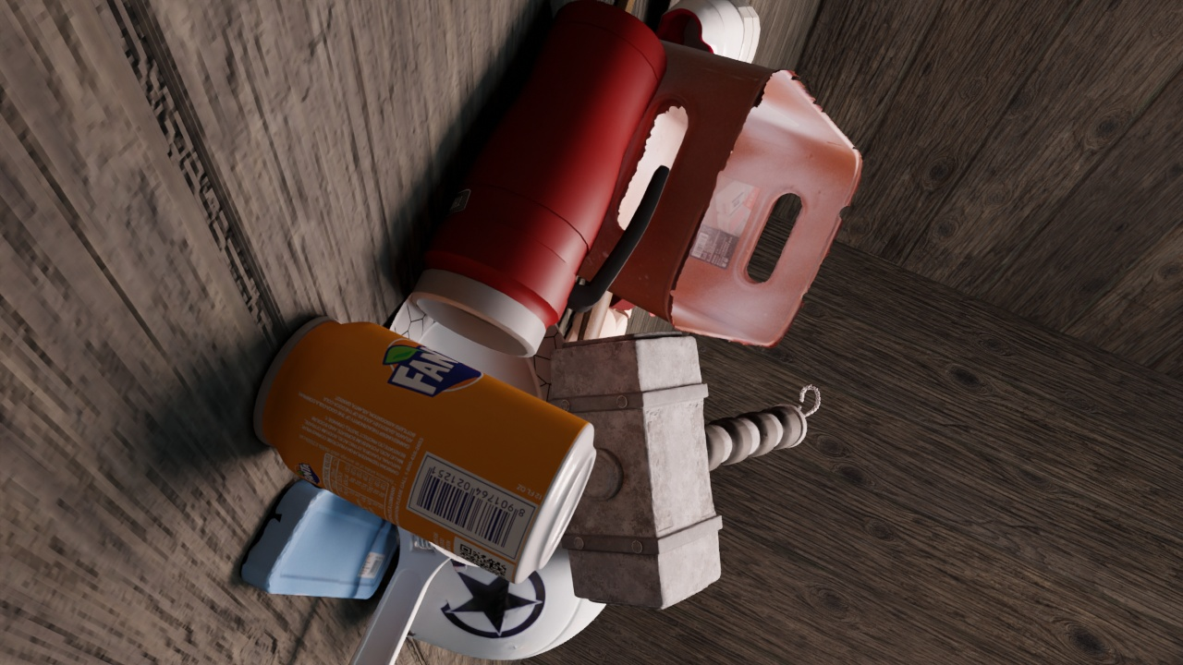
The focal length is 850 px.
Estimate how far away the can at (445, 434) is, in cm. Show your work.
Edges: (269, 371), (573, 513)
Real size across the view ≈ 15.5 cm
Apparent size = √((573 - 269)² + (513 - 371)²) = 336 px
Depth = focal length · real size / apparent size = 850 · 15.5 / 336 = 39.2 cm
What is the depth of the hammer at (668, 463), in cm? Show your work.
Edges: (673, 332), (673, 605)
Real size across the view ≈ 21.5 cm
Apparent size = 605 - 332 = 273 px
Depth = focal length · real size / apparent size = 850 · 21.5 / 273 = 66.9 cm
